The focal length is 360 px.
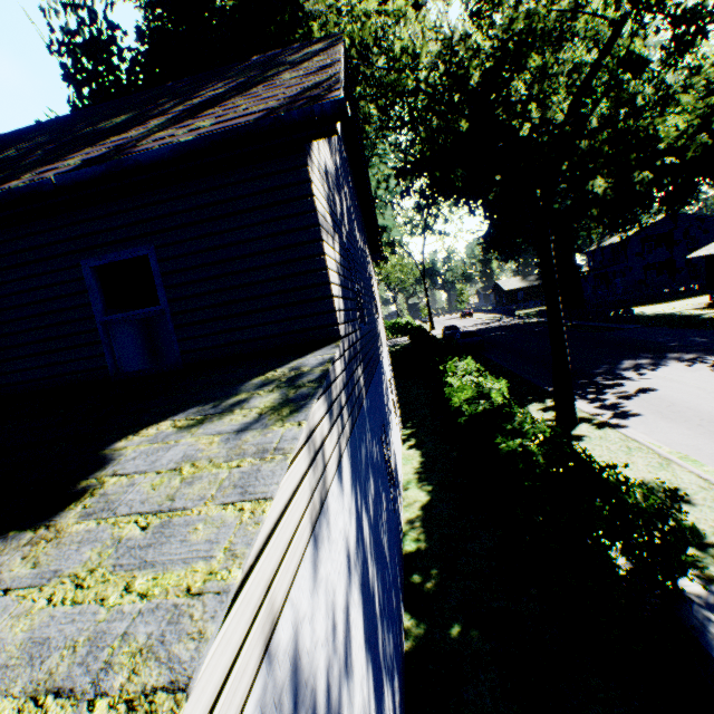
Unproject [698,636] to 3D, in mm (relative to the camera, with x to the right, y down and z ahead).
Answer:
(3611, 2951, 3770)

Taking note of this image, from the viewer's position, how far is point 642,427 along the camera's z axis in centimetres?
1055

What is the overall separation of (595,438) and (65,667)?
11.9 m

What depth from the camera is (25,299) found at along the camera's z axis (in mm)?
4711

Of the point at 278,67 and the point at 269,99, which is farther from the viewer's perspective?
the point at 278,67

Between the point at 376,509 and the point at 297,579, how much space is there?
307 centimetres

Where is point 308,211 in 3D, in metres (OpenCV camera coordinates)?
(-0.56, -1.68, 4.13)

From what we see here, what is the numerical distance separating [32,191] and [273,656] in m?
5.23

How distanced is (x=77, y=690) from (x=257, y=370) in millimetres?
2862

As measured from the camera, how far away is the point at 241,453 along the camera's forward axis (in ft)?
7.16

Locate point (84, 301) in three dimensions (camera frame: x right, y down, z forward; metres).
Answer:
(-3.52, -0.71, 4.61)

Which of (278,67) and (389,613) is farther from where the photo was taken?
(278,67)

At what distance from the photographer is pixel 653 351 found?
19.0 m

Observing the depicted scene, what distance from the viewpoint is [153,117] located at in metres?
5.74

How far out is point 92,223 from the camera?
14.6ft

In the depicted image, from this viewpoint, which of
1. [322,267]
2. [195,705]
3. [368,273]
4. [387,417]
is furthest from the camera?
[368,273]

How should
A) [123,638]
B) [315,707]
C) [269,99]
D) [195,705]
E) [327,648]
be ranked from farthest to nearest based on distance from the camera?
[269,99], [327,648], [315,707], [123,638], [195,705]

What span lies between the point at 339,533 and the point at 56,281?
4804 millimetres

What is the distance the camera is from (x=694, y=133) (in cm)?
2892

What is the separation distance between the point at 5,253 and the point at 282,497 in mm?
5479

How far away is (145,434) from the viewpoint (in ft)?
9.09

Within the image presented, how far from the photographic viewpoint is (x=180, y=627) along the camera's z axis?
117 cm

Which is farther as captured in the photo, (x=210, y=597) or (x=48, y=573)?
(x=48, y=573)
